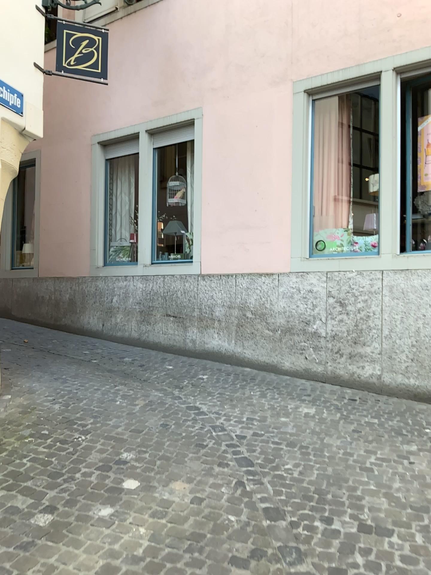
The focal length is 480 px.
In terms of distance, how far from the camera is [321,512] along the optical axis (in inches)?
102

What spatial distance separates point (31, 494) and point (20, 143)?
9.99 ft

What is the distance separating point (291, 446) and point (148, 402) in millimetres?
1446

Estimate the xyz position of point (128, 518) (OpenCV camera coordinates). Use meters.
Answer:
(-0.45, 1.18, 2.45)

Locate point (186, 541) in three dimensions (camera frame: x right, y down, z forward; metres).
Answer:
(-0.14, 1.22, 2.29)

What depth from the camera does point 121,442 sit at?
135 inches

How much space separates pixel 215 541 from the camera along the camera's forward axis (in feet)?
7.57

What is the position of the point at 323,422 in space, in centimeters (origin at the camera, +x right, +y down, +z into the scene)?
(90, 114, 403)

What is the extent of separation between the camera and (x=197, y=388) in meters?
4.88

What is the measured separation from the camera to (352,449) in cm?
345

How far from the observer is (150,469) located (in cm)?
302

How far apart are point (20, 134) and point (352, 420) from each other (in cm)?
386

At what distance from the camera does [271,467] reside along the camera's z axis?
124 inches

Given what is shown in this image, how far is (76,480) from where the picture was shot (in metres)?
2.83

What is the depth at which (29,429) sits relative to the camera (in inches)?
141
